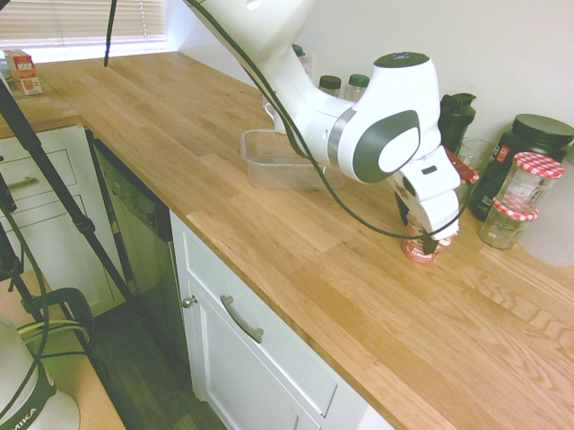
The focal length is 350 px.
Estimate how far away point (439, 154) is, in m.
0.502
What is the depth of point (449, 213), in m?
0.495
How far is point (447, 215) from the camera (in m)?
0.496
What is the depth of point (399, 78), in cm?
42.1
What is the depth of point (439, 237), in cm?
51.7
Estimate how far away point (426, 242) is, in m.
0.591
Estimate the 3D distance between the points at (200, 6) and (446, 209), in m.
0.393
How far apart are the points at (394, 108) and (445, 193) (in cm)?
14.5
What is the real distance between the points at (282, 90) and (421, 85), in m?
0.170
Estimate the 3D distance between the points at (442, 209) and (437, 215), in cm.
1.1
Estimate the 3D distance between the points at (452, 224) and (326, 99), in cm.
25.3
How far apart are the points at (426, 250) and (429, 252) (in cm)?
0.6
